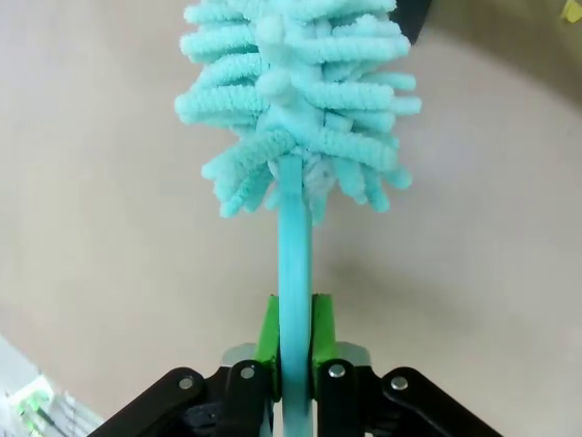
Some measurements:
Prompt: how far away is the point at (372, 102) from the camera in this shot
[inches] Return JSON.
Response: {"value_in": 3.7}

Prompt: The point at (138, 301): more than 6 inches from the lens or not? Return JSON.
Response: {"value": true}

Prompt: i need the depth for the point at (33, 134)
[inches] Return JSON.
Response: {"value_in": 11.5}

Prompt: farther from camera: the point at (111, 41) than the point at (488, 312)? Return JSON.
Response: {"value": true}

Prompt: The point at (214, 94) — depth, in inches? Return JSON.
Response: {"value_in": 3.9}

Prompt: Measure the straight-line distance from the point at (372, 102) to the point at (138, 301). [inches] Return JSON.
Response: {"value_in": 10.0}

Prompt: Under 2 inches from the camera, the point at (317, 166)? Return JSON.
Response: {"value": false}

